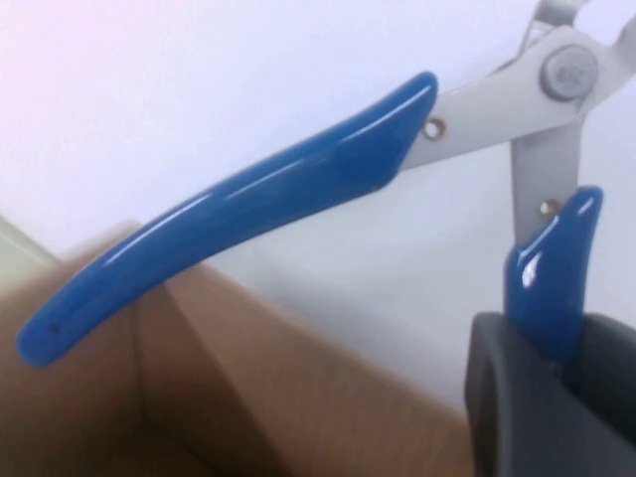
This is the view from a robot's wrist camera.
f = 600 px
Can the camera see the pliers right now? -> yep
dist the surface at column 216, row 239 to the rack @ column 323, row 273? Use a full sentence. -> I'd need a view that shows the rack, and this one doesn't.
